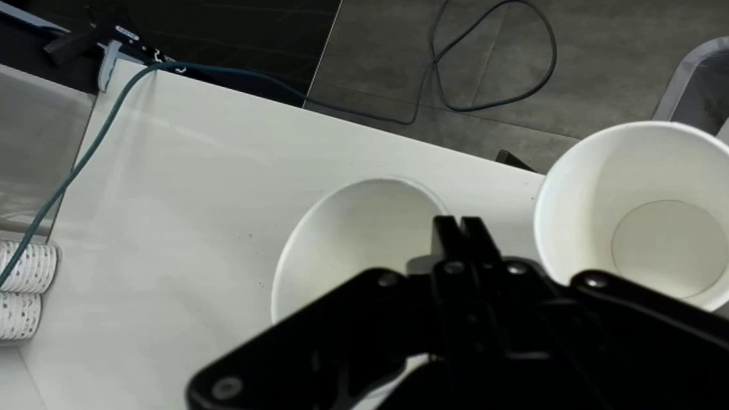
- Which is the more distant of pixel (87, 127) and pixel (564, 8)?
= pixel (564, 8)
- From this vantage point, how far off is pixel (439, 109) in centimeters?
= 142.7
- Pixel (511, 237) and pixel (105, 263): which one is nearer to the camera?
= pixel (511, 237)
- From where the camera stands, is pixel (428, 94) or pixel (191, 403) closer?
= pixel (191, 403)
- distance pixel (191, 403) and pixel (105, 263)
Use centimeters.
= 76.4
